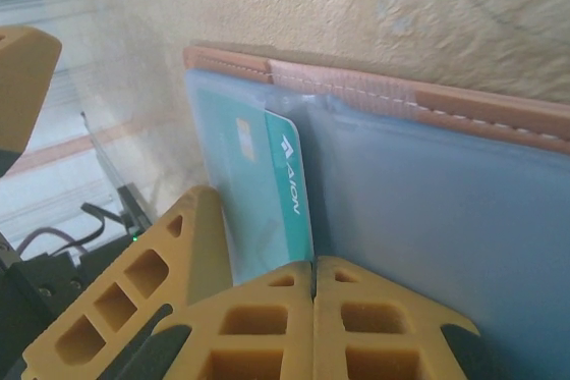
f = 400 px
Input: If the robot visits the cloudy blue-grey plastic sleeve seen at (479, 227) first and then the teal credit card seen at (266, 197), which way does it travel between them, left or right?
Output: Left.
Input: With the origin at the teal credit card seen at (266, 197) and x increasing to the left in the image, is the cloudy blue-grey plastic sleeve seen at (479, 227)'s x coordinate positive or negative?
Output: Negative.
